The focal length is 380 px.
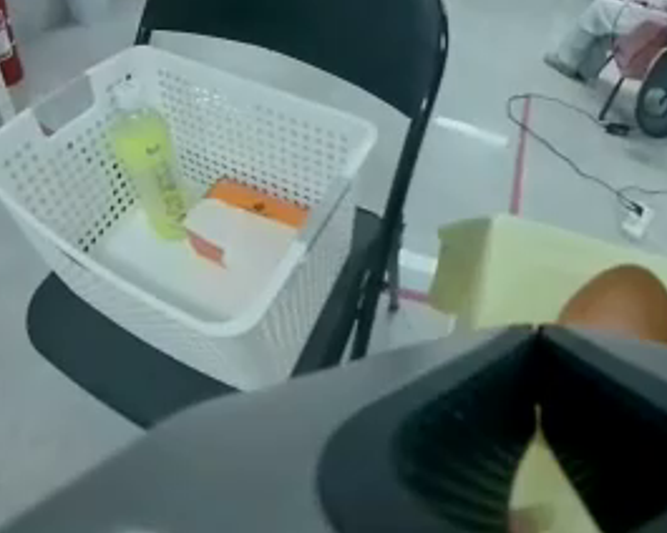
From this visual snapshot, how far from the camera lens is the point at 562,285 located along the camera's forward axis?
47.8 cm

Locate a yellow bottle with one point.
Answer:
(147, 169)

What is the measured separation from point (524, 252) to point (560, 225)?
28.14 inches

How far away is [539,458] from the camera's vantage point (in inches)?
14.32

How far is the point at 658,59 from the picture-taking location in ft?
3.264

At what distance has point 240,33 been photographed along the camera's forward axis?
472 mm

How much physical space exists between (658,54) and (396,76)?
148.1 centimetres

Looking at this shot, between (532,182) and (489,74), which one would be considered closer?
(532,182)

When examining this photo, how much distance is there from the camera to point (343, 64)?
0.429 metres

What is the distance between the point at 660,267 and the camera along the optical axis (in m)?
0.476

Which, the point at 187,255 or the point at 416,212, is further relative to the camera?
the point at 416,212

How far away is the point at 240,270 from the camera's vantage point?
18.78 inches

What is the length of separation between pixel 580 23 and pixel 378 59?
191.7cm

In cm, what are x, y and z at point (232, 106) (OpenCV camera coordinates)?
(-12.9, -17.7, 46.0)

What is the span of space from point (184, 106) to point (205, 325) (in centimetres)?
34.3

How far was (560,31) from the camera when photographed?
208.5 centimetres

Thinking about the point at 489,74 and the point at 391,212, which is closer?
the point at 391,212

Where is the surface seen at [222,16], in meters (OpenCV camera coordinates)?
(-0.172, -0.303, 0.467)
